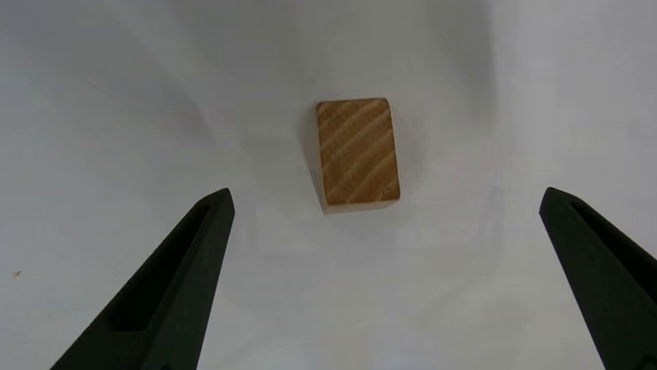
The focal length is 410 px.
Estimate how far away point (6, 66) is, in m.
0.114
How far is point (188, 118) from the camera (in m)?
0.133
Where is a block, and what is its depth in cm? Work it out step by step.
Position in the image: (355, 129)
Opposite edges: (353, 99), (362, 209)
Size in pixels = sqrt((362 - 353)^2 + (209 - 99)^2) = 110 px
True size: about 3.6 cm
Depth = focal length * true size / size in pixels = 410 * 3.6 / 110 = 13.4 cm
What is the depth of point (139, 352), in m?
0.068
